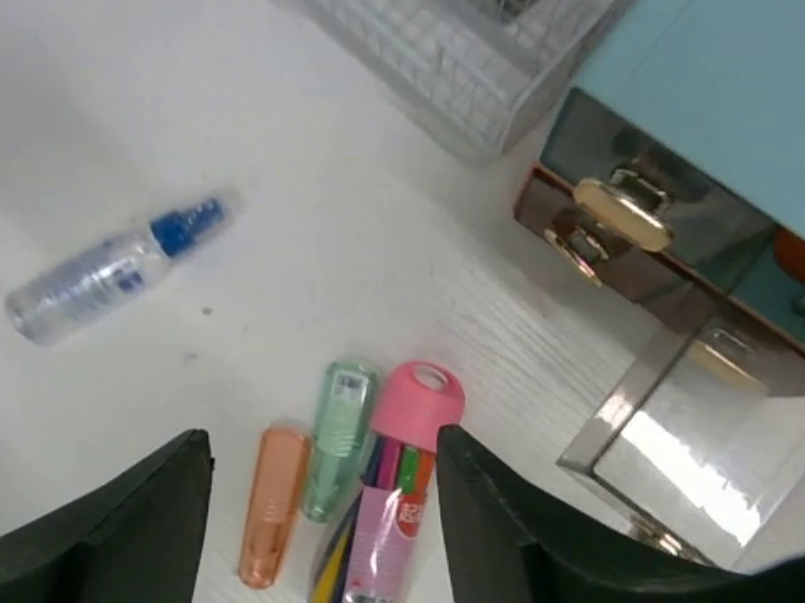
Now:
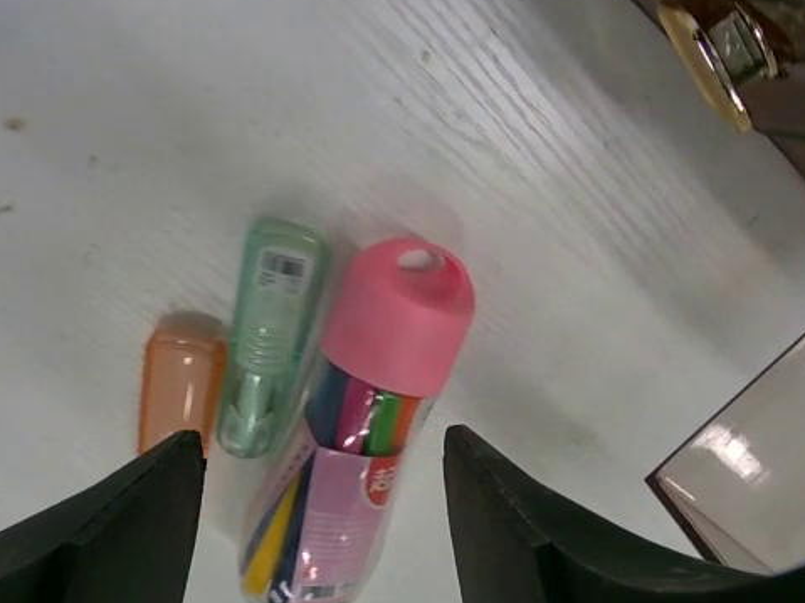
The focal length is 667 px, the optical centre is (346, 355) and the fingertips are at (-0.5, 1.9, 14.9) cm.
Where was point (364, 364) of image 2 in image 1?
[396, 427]
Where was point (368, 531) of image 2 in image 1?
[402, 556]
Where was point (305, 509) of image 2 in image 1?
[354, 535]
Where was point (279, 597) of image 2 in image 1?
out of view
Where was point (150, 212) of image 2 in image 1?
[275, 357]
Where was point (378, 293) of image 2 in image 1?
[404, 384]
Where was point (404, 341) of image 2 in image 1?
[421, 413]
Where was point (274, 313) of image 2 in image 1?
[343, 413]
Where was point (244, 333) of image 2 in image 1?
[324, 427]
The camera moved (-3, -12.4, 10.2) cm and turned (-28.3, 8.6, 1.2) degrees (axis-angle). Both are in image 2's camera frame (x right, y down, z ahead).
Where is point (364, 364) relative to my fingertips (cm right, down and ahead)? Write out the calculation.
Same point in image 1: (396, 427)
Lens distortion: small
Without the rotation = (396, 427) rotated by (28.3, -8.6, -1.2) degrees = (291, 83)
Parallax in y = 83 − 364 = -281 px
Pixels from centre = 83 − 355 = -272 px
Depth = (focal length × move down − pixels from centre × move ahead) ÷ parallax = (667 × (-12.4) − (-272) × 10.2) ÷ (-281) = (-8270.8 − (-2774.4)) ÷ (-281) = -5496.4 ÷ (-281) = 19.6 cm
Right of the camera = (x − centre x) × depth ÷ focal length = (364 − 346) × 19.6 ÷ 667 = 0.5 cm
Down from the camera = (y − centre y) × depth ÷ focal length = (364 − 355) × 19.6 ÷ 667 = 0.3 cm
Offset = (right, down, depth) − fingertips = (0.5, 0.3, 19.6) − (-0.5, 1.9, 14.9) = (1.0, -1.6, 4.7) cm
Would closing now pinch that exact spot? no
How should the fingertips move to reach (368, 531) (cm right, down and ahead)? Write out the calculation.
Same point in image 1: (402, 556)
Lens distortion: small
Without the rotation = (402, 556) rotated by (28.3, -8.6, -1.2) degrees = (300, 218)
Parallax in y = 218 − 531 = -313 px
Pixels from centre = 218 − 355 = -137 px
Depth = (focal length × move down − pixels from centre × move ahead) ÷ parallax = (667 × (-12.4) − (-137) × 10.2) ÷ (-313) = (-8270.8 − (-1397.4)) ÷ (-313) = -6873.4 ÷ (-313) = 22.0 cm
Right of the camera = (x − centre x) × depth ÷ focal length = (368 − 346) × 22.0 ÷ 667 = 0.7 cm
Down from the camera = (y − centre y) × depth ÷ focal length = (531 − 355) × 22.0 ÷ 667 = 5.8 cm
Offset = (right, down, depth) − fingertips = (0.7, 5.8, 22.0) − (-0.5, 1.9, 14.9) = (1.2, 3.9, 7.1) cm
Would closing now pinch that exact spot? no
